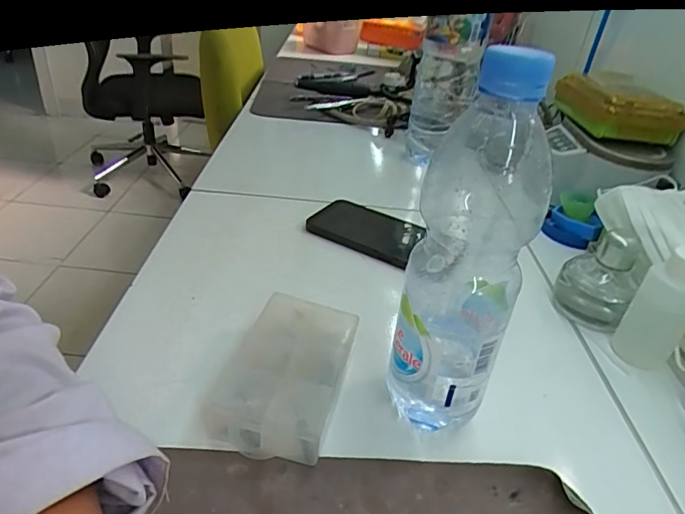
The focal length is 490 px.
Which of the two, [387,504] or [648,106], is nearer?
[387,504]

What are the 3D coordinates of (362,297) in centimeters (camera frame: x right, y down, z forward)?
(2.1, 4.1, 50.8)

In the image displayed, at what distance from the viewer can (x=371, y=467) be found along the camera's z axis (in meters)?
0.31

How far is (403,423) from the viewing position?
342mm

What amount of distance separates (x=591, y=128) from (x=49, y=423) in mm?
629

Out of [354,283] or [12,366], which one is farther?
[354,283]

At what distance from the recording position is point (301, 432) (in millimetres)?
293

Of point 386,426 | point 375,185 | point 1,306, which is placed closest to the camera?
point 1,306

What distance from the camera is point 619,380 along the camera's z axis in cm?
39.8

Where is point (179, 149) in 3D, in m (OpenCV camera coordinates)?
(-0.863, -0.569, 2.594)

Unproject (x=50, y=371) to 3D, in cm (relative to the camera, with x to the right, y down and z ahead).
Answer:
(-15.9, 6.2, 26.7)

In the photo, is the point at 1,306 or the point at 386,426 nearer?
the point at 1,306

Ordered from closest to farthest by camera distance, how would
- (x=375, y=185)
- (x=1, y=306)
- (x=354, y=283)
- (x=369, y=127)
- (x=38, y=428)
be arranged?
1. (x=38, y=428)
2. (x=1, y=306)
3. (x=354, y=283)
4. (x=369, y=127)
5. (x=375, y=185)

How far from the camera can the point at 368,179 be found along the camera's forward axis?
1.07 metres

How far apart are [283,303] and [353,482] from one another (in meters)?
0.14

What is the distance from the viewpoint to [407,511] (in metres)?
0.28

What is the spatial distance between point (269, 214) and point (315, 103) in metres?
0.38

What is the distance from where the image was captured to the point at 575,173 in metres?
0.62

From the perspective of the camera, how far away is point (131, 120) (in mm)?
2303

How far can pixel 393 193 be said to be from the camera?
1064mm

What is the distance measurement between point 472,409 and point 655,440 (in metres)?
0.14

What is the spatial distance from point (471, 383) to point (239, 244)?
31.2cm

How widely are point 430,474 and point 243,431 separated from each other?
119 mm
